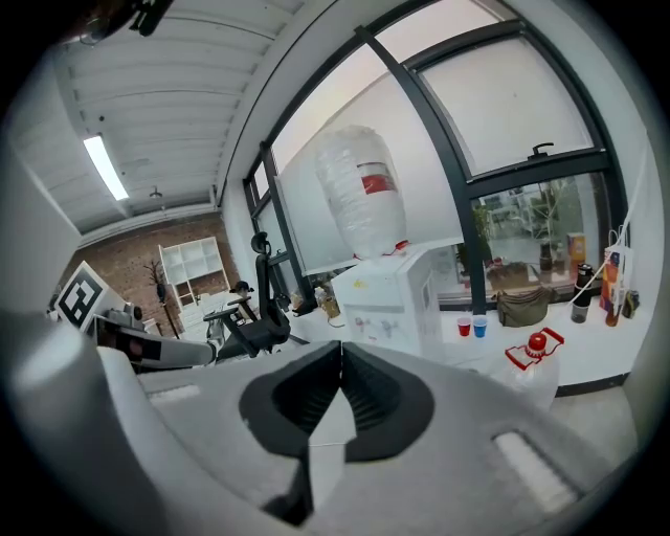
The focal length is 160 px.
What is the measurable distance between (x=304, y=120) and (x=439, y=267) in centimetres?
184.0

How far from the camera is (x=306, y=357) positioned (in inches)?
3.09

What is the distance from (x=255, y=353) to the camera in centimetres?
96.4

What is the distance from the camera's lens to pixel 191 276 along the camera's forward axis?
2.287 meters

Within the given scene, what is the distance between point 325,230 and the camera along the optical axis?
1.467 meters

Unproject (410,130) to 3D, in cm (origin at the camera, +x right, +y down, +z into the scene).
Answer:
(42.2, -79.2, 71.2)

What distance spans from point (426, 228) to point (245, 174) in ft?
9.540

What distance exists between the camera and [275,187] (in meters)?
1.770

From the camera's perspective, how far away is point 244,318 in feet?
5.971

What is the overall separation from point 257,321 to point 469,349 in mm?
1571

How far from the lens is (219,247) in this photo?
280.6cm

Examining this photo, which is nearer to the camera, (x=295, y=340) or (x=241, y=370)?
(x=241, y=370)

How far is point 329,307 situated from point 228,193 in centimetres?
259.1

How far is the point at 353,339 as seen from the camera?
620 mm

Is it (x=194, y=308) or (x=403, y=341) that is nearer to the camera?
(x=403, y=341)

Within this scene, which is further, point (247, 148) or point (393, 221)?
point (247, 148)

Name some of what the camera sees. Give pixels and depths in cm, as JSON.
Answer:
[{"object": "blue cup", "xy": [481, 327], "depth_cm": 55.4}]

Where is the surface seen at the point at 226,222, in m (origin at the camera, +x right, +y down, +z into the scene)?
(-2.251, -0.869, 2.742)
